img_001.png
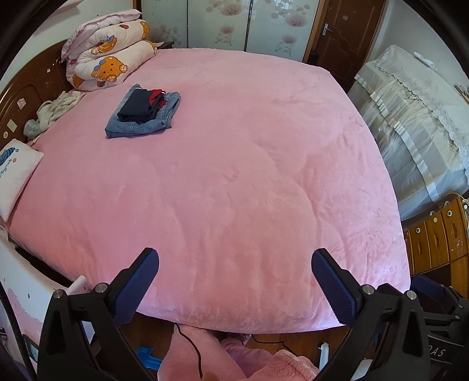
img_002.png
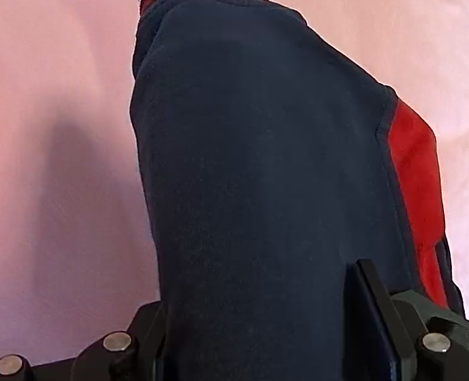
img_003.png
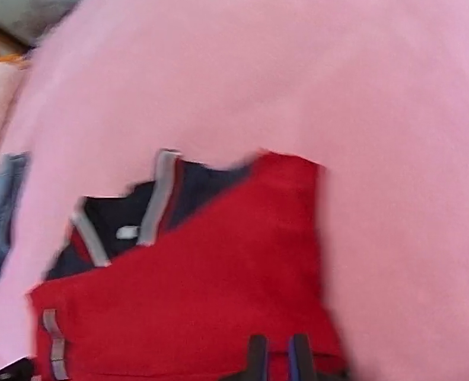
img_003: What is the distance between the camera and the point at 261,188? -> 7.9 in
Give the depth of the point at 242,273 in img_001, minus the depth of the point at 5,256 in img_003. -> -4.7 in
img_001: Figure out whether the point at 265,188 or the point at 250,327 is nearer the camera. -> the point at 250,327
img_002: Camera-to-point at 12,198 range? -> 10.1 in
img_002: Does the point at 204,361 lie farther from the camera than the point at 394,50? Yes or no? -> no
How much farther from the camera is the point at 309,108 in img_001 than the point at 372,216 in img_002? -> 24.9 in
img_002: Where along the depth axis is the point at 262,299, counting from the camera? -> 3.5 in
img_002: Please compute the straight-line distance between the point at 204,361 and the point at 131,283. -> 9.2 in
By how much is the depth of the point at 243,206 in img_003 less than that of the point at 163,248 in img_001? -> 7.5 in
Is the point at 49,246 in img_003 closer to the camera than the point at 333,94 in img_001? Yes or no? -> yes
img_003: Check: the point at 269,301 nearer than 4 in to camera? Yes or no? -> no
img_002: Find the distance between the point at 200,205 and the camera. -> 3.9 in
